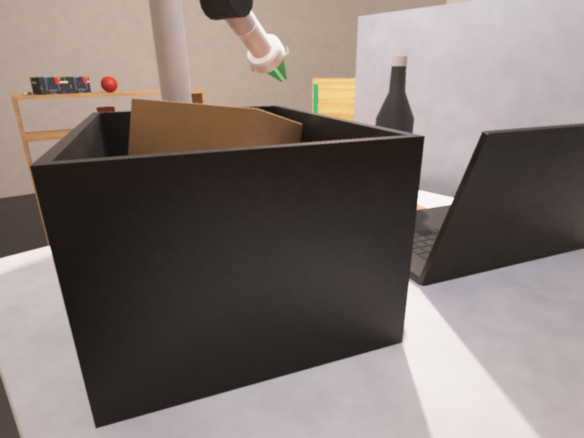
**Question:** What's the depth of the surface at (113, 340) in this frame? Round it. Reply in plain English.
**Answer:** Close to 0.30 m.

**Question:** camera to the surface at (474, 254) longer than camera to the surface at (504, 78)?
**Answer:** no

**Question:** Depth to the laptop at (506, 206), please. Round it. Reply in plain English.
**Answer:** Maybe 0.48 m.

**Question:** The surface at (579, 252) closer than 0.4 m to the lens?
**Answer:** no

**Question:** The surface at (571, 128) is how far from the camera? Round it. Reply in plain English.
**Answer:** Its depth is about 0.43 m.

